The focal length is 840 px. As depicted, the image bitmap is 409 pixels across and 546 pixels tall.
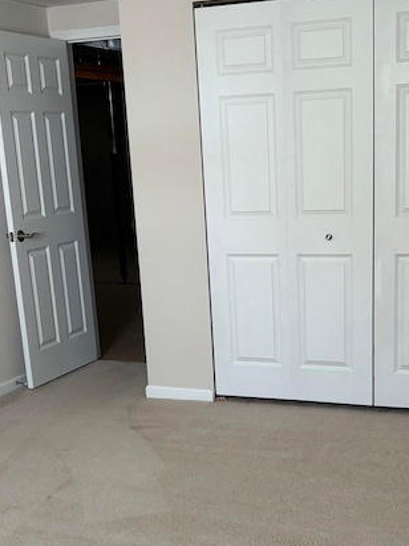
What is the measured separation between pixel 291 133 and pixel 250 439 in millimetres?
1601

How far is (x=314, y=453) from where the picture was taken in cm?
392

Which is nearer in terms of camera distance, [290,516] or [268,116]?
[290,516]

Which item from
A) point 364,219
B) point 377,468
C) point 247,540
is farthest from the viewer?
point 364,219

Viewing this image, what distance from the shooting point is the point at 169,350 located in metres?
4.95

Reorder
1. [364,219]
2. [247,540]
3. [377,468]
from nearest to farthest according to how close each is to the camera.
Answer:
[247,540], [377,468], [364,219]

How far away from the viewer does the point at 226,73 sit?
4.58m

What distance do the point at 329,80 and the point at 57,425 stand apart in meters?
2.32

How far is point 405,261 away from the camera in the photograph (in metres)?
4.32

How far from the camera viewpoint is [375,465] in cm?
373

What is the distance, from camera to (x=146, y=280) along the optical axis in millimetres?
4945

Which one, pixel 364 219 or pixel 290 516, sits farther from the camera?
pixel 364 219

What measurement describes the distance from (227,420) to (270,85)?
177 centimetres

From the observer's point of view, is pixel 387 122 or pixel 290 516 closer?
pixel 290 516

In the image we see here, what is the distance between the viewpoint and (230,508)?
3.37 metres

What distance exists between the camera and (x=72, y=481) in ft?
12.3

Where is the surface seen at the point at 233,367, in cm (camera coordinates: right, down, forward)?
(17, 55, 482)

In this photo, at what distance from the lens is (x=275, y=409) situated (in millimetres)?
4629

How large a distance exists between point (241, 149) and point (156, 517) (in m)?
2.12

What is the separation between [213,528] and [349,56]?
2440 millimetres

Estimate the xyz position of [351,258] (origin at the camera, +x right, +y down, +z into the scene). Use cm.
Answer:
(78, -7, 444)

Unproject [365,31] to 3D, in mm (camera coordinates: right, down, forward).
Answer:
(791, -1166, 4251)

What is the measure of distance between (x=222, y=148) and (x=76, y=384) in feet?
6.02
